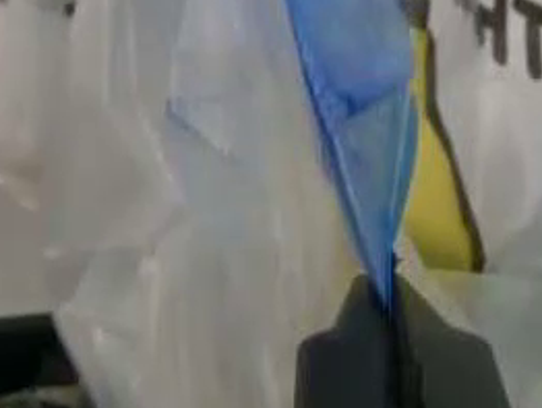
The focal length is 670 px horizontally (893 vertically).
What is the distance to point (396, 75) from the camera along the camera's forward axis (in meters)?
0.14

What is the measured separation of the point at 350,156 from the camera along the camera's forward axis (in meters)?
0.13

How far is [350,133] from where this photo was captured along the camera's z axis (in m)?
0.13

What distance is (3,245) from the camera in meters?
0.44

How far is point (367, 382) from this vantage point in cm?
10.1

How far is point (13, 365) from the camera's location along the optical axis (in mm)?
470

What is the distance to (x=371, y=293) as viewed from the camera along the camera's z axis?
0.409ft

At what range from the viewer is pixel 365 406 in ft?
0.32
